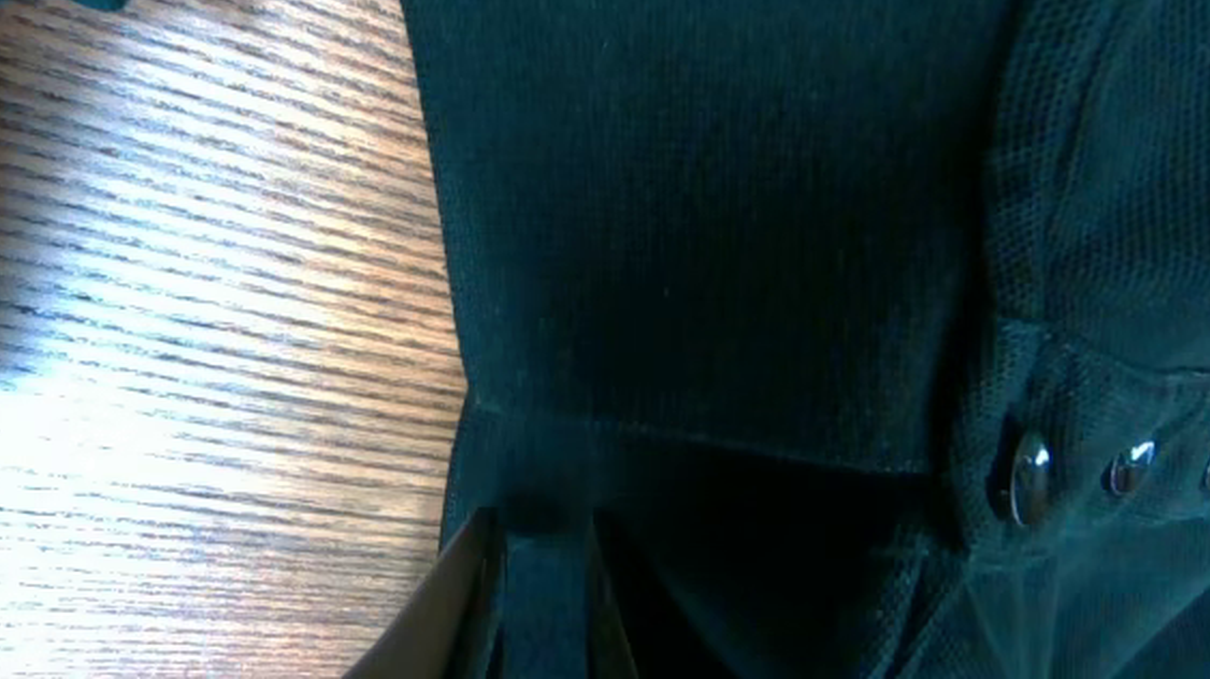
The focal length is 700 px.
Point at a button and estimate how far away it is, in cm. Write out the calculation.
Position in the image: (1030, 478)
Edge pixels: (1026, 525), (1032, 433)
Apparent size = sqrt((1032 - 1026)**2 + (525 - 433)**2) = 92 px
Physical size ~ 1.0 cm
Distance = focal length * physical size / apparent size = 700 * 1.0 / 92 = 7.6 cm
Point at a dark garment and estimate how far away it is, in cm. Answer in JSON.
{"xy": [834, 151], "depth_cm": 7.1}
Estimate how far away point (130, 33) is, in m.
0.075
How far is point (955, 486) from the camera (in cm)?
7.5
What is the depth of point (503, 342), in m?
0.093
